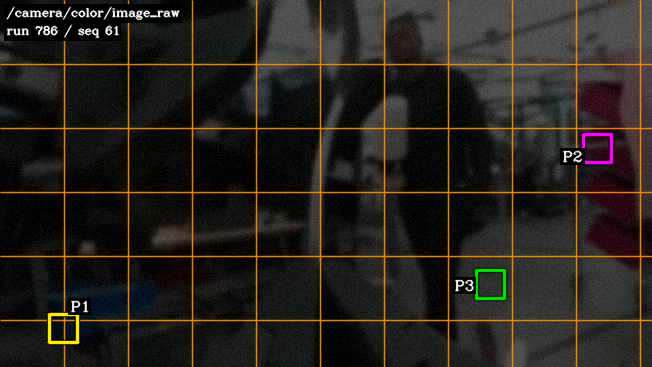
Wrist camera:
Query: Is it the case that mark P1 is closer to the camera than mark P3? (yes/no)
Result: Yes.
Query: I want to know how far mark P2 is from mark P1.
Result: 3.61 metres.
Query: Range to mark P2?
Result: 3.57 metres.
